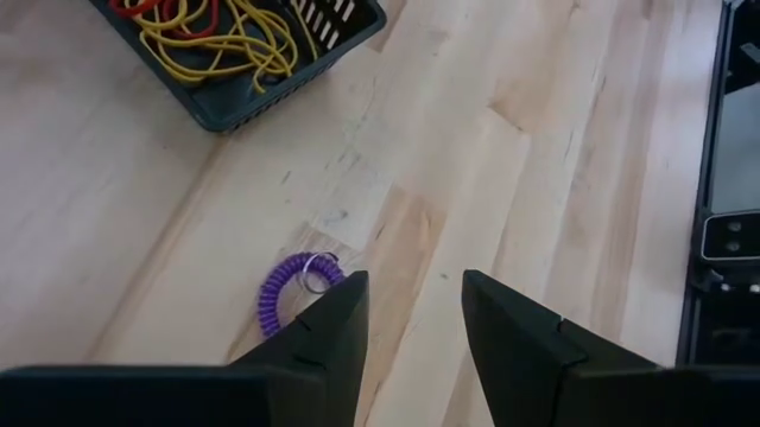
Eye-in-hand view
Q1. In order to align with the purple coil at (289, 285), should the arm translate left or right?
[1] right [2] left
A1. 2

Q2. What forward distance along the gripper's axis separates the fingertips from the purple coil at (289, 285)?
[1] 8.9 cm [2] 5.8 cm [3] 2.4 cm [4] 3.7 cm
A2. 1

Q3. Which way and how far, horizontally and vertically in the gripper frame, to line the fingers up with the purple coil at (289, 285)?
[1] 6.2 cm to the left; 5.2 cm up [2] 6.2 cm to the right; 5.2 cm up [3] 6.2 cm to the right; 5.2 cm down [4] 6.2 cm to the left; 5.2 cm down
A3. 4

